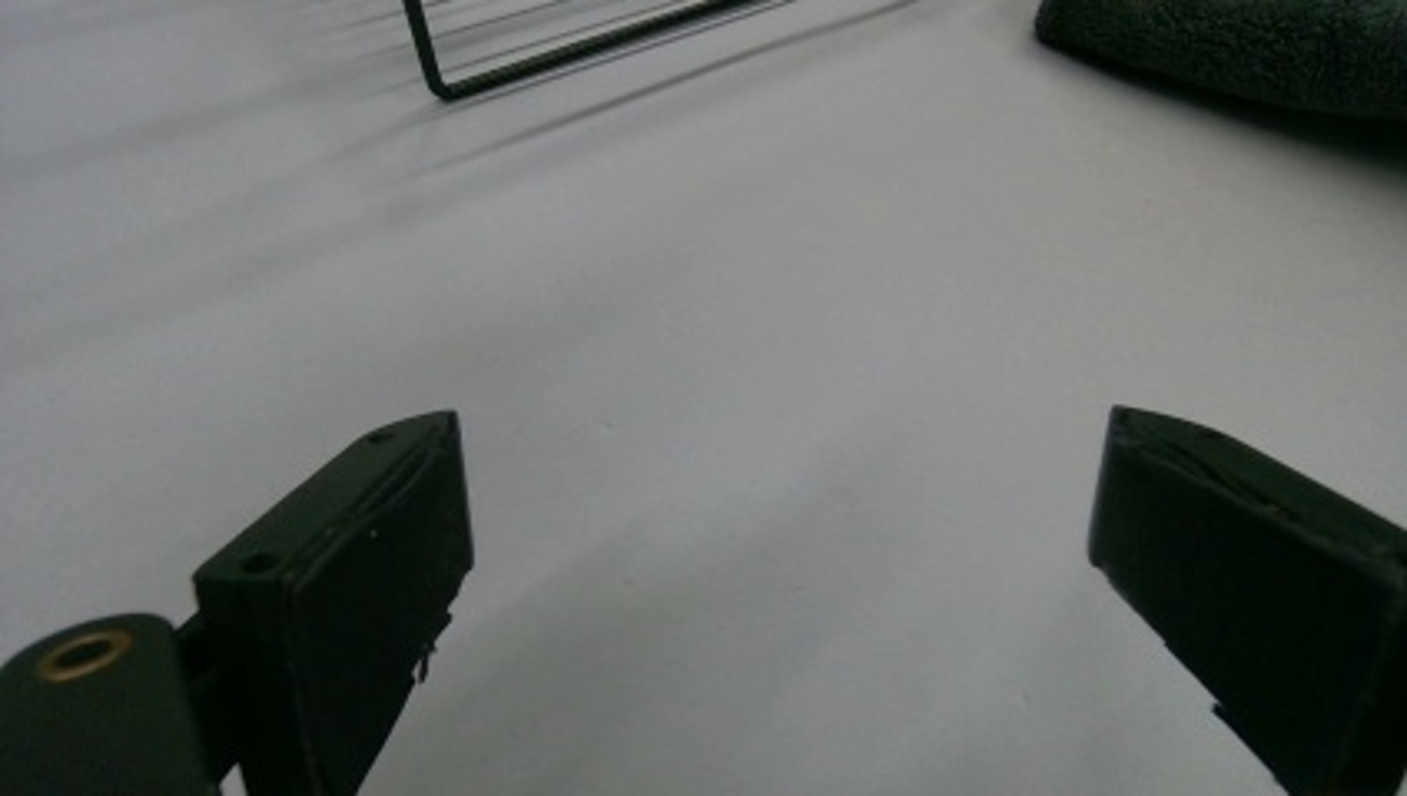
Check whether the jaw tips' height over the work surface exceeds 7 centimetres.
No
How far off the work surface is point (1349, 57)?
Approx. 2.7 centimetres
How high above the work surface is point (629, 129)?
Approx. 0.0 centimetres
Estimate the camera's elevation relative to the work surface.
Approx. 12.9 centimetres
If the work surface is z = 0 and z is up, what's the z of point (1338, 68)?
Approx. 2.4 centimetres
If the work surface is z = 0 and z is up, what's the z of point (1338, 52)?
Approx. 2.7 centimetres
